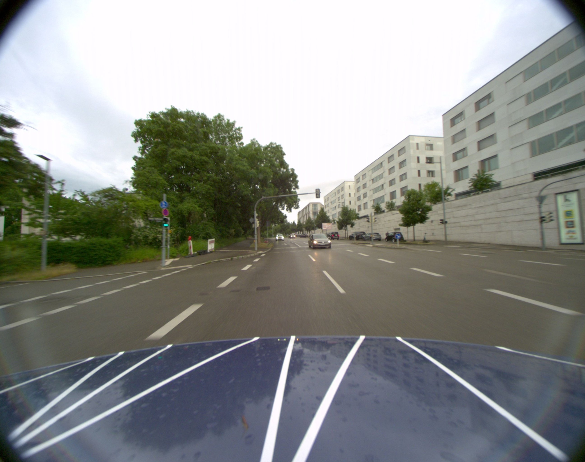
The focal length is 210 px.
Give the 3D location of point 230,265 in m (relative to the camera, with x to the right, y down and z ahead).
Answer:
(-3.69, 1.85, 11.91)

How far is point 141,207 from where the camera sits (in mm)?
14749

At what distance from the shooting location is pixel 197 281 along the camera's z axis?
7.79 metres

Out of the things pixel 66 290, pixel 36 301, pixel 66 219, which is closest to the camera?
pixel 36 301

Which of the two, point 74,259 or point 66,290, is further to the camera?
point 74,259

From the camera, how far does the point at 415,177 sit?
4256 cm

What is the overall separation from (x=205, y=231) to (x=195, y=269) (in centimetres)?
931

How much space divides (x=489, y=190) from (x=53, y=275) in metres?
43.7

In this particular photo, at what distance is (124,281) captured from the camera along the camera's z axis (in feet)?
28.1

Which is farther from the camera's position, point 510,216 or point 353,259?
point 510,216

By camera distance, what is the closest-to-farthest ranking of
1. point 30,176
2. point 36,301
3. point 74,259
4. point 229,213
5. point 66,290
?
point 36,301, point 66,290, point 30,176, point 74,259, point 229,213

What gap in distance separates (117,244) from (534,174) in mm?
41118

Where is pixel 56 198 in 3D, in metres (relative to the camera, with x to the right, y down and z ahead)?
(-17.61, -2.57, 15.29)

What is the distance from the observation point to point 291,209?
3417cm

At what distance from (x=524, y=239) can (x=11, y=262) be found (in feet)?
125

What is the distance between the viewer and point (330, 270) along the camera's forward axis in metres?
8.61

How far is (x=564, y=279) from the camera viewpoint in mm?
6100

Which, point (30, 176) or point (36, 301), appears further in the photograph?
point (30, 176)

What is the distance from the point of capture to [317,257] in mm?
13097

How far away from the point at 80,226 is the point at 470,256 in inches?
985

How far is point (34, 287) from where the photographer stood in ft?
27.0

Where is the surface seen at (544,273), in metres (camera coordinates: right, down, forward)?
(8.43, 1.36, 6.92)

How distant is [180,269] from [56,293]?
5.15 m
